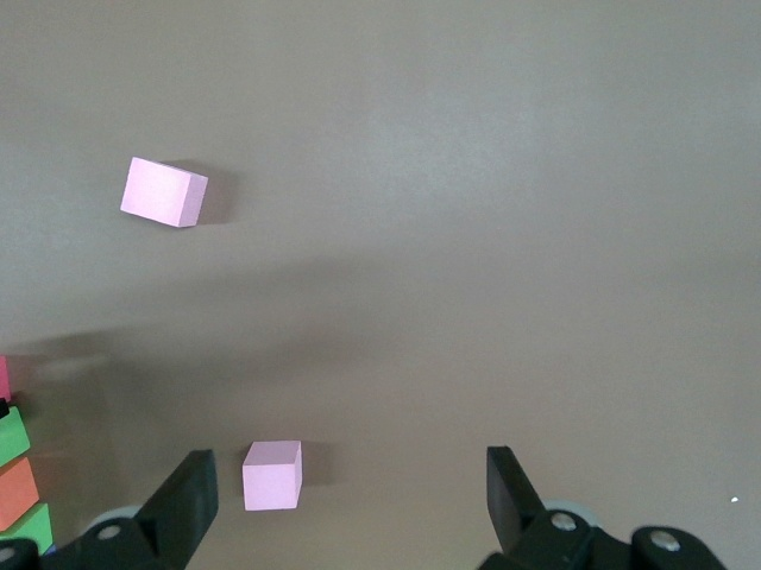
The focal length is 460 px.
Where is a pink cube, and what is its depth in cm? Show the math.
Pixel: (162, 192)
Edges: (156, 220), (171, 166)
Size in pixels = sqrt((171 - 156)^2 + (220 - 166)^2) = 56 px
Actual size ≈ 6.0 cm
Depth = focal length * actual size / size in pixels = 460 * 6.0 / 56 = 49.3 cm
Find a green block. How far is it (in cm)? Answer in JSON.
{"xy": [32, 525], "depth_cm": 58.0}
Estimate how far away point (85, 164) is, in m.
0.537
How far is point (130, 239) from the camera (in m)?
0.553
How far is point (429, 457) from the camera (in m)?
0.618
